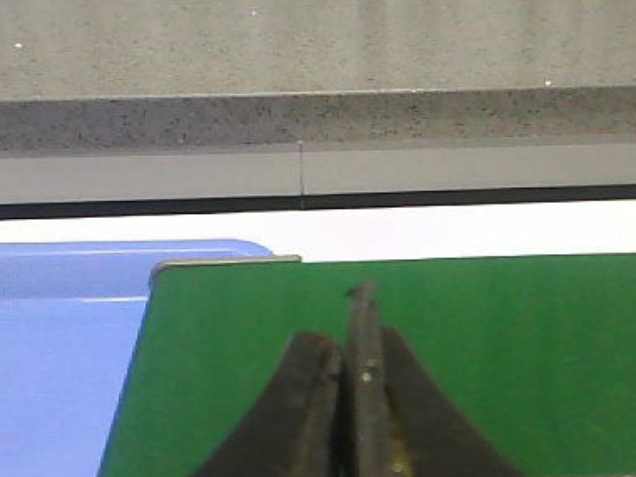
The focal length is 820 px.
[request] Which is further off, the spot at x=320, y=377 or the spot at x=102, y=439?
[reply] the spot at x=102, y=439
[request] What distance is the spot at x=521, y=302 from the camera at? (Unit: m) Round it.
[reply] 0.40m
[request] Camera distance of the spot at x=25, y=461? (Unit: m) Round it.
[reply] 0.41m
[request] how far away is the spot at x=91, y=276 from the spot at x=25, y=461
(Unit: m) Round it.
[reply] 0.13m
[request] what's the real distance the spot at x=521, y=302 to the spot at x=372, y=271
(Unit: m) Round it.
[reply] 0.08m
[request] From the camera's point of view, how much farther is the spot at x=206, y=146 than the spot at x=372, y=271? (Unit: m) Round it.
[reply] 0.16m
